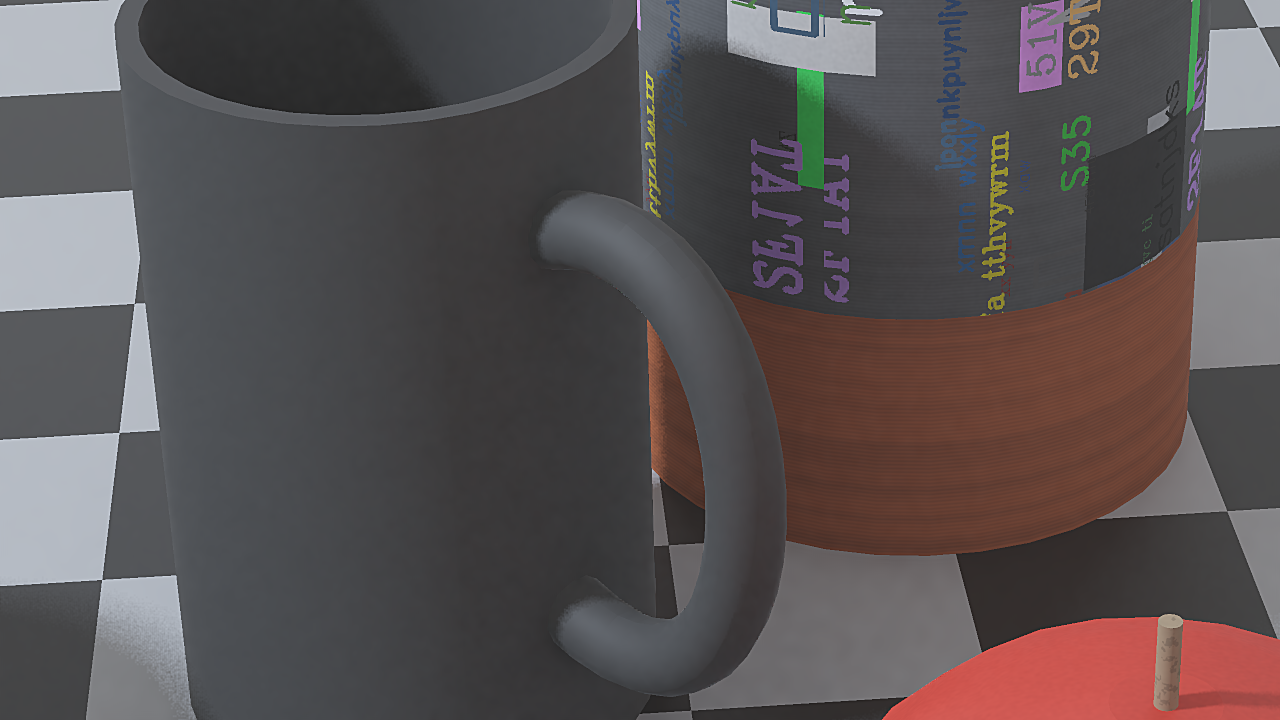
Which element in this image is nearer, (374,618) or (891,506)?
(374,618)

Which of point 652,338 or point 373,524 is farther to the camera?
point 652,338

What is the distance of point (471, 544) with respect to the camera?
448 millimetres

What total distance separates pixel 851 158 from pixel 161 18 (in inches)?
3.84

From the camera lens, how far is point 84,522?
53.1 centimetres

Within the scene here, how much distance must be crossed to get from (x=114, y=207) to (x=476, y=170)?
211 millimetres

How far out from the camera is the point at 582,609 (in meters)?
0.457

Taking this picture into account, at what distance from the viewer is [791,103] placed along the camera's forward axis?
48.4 cm

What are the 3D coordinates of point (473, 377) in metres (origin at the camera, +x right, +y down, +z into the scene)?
(-0.021, 0.002, 0.436)

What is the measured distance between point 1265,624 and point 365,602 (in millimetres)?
133

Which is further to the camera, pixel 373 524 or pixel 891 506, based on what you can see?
pixel 891 506

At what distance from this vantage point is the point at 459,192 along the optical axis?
0.423 meters

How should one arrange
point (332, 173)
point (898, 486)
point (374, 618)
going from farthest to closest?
point (898, 486) > point (374, 618) > point (332, 173)

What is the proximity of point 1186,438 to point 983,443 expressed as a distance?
0.050 meters

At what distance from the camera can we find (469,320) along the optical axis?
0.432m

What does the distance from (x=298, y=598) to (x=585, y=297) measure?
55 mm

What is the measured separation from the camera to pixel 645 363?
46.6cm

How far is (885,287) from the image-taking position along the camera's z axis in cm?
49.4

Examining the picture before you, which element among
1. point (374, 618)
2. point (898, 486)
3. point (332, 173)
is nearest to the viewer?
point (332, 173)

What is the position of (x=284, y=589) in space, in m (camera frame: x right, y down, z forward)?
(-0.046, 0.030, 0.453)

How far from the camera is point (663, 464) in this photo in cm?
53.5

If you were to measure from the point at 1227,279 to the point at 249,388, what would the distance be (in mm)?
208

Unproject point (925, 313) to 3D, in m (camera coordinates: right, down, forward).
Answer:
(0.040, -0.007, 0.496)
